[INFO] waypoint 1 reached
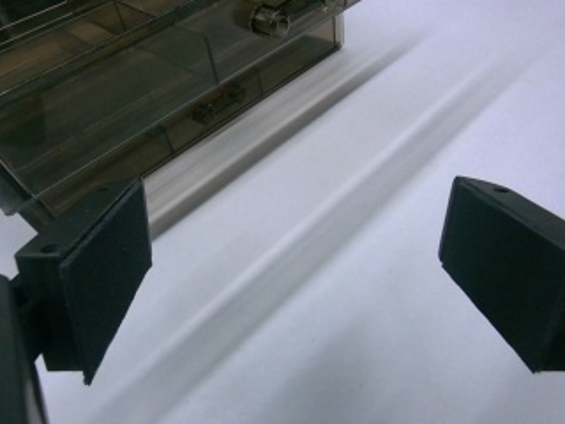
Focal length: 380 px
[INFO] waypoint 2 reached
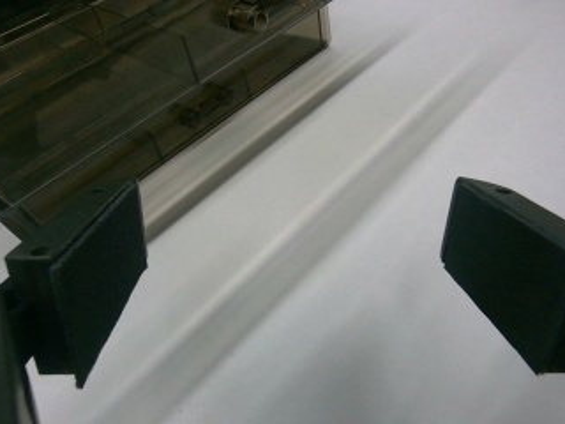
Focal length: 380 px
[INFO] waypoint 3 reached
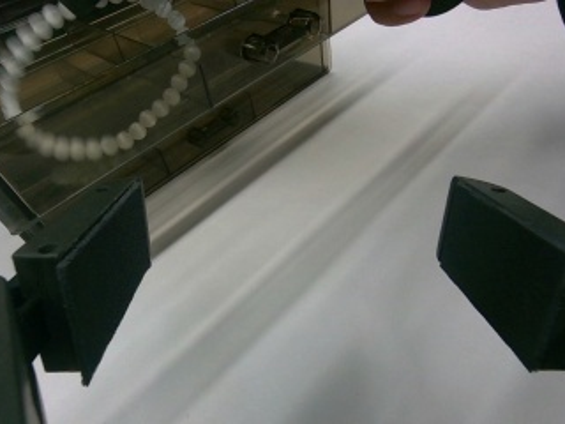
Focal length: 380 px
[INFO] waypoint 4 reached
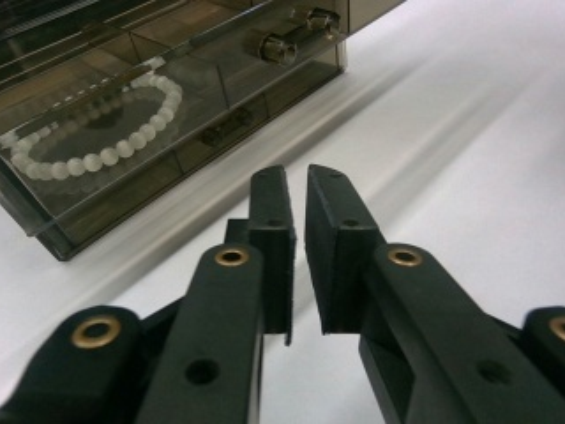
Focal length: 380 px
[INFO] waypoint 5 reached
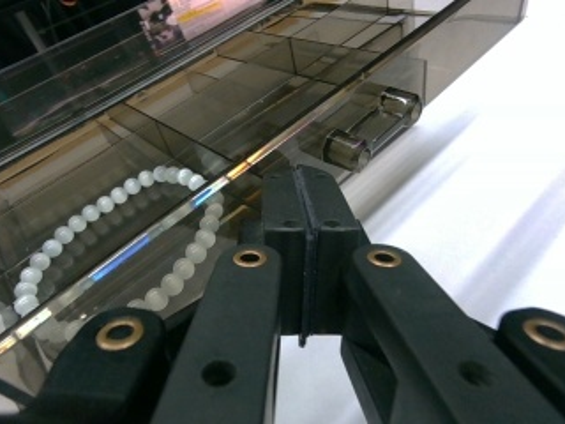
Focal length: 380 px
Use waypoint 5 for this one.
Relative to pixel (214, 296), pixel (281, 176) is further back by 47 millimeters.
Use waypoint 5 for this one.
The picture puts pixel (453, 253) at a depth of 176 millimeters.
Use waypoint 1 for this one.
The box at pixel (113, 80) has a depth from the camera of 176 millimeters.
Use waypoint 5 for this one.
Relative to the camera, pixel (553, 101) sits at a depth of 238 millimeters.
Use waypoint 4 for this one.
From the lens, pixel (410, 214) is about 183 millimeters away.
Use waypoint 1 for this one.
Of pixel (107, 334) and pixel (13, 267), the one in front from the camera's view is pixel (107, 334).
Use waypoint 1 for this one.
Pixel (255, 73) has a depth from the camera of 239 millimeters.
